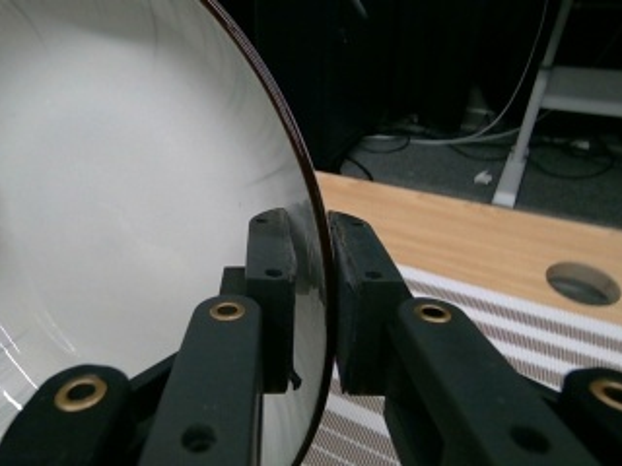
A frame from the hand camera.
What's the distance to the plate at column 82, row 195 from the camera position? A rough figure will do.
Maybe 0.15 meters.
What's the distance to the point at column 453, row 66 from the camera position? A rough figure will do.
Maybe 1.85 meters.
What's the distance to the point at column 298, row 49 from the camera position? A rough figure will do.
Maybe 1.38 meters.
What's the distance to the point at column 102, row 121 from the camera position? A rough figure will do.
Maybe 0.13 meters.
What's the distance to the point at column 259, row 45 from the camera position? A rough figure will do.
Maybe 1.32 meters.
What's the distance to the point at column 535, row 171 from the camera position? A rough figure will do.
Maybe 1.69 meters.
